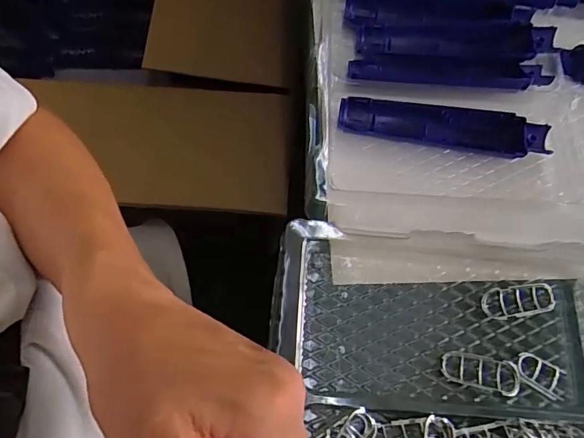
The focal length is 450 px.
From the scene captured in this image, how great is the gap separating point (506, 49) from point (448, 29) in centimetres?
5.4

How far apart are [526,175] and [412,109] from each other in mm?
108

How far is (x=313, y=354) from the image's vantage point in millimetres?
311

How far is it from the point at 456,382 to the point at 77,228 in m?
0.261

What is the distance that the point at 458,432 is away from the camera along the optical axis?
29.1 centimetres

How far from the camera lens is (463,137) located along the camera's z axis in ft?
1.244

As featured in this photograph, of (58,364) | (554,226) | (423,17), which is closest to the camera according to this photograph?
(58,364)

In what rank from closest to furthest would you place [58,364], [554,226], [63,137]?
[58,364], [63,137], [554,226]

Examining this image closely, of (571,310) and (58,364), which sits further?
(571,310)

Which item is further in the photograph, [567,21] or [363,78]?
[567,21]

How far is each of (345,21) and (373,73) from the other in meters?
0.085

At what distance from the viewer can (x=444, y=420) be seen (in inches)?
11.34

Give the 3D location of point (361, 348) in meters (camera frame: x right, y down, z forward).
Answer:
(0.048, 0.090, 0.317)

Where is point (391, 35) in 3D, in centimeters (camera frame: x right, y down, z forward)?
(9.0, -16.7, 41.2)

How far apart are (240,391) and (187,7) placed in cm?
86.9

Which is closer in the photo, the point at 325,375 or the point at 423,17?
the point at 325,375

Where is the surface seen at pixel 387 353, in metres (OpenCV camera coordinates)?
(0.066, 0.094, 0.316)

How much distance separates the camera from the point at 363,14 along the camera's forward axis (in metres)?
0.421

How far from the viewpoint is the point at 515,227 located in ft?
1.187

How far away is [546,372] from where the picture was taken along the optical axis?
1.031ft

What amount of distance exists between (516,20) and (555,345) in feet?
0.943

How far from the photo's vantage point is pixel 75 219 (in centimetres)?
26.3

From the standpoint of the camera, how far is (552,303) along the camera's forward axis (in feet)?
1.083
